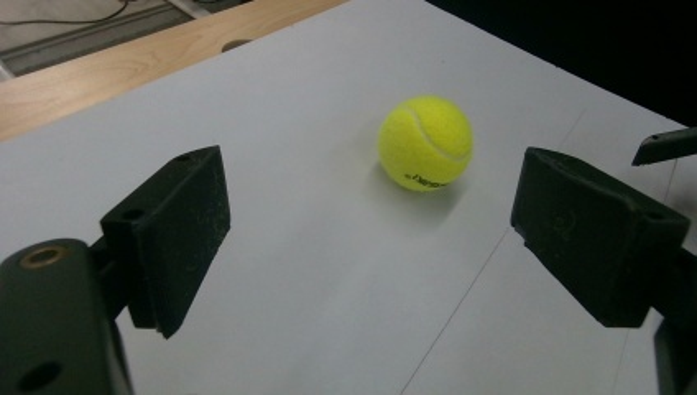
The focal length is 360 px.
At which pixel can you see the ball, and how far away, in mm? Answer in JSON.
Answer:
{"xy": [424, 142], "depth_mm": 223}

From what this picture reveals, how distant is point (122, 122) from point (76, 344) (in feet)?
0.891

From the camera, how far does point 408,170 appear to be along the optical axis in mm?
234

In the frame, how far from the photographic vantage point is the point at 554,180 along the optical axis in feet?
0.277

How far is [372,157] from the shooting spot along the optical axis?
28.5cm

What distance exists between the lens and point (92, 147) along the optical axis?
25.1cm

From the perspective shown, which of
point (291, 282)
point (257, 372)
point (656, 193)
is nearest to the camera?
point (257, 372)

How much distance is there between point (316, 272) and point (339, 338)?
0.041 metres

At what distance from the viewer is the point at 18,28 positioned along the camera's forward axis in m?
1.378

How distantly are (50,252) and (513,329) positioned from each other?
0.225 m

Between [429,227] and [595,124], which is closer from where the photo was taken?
[429,227]

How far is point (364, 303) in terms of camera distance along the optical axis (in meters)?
0.207

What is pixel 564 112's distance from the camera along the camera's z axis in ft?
1.201

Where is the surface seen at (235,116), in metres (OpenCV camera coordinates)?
(-0.091, -0.066, 0.291)

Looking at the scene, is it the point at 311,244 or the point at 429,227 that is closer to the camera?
the point at 311,244

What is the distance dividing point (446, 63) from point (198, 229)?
1.229ft

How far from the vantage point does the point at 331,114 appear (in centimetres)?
31.0

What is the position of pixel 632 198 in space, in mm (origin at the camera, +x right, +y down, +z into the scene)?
(55, 0, 68)
